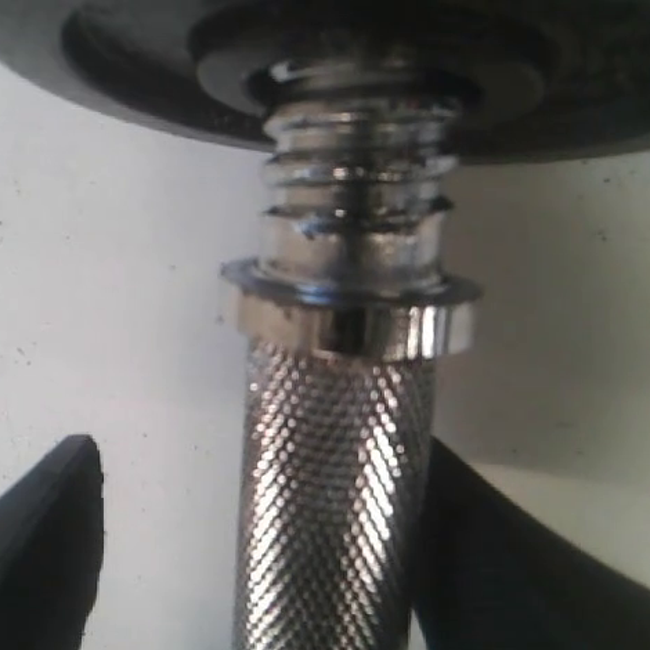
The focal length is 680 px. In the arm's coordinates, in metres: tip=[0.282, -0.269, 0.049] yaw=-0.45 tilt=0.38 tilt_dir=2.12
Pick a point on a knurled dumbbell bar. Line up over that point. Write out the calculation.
Knurled dumbbell bar: at (336, 513)
Spot straight below the gripper: (292, 422)
Gap right in the image ≈ 0.022 m
Gap up in the image ≈ 0.010 m (measured in the arm's xy plane; from this camera angle, the point appears below the landing spot)
Image right, in the arm's axes = (cos(yaw), sin(yaw)) = (cos(-0.45), sin(-0.45)) = (0.900, -0.435)
Image up, in the arm's axes = (-sin(yaw), cos(yaw)) = (0.435, 0.900)
Move = gap right × image right + gap up × image up = 0.022 × (0.900, -0.435) + 0.010 × (0.435, 0.900) = (0.024, -0.001) m
Target = tip + move = (0.282, -0.269) + (0.024, -0.001) = (0.306, -0.270) m
Distance to move = √(0.024² + (-0.001)²) = 0.024 m
Lined up to begin with (within 0.02 m)? 0.024 ≥ 0.02, so no
